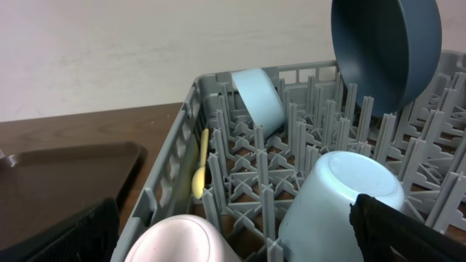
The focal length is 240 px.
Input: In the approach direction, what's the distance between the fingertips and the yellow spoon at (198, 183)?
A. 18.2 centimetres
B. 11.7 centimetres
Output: A.
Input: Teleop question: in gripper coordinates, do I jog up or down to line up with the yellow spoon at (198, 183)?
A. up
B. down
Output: B.
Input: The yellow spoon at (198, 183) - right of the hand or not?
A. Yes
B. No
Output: B.
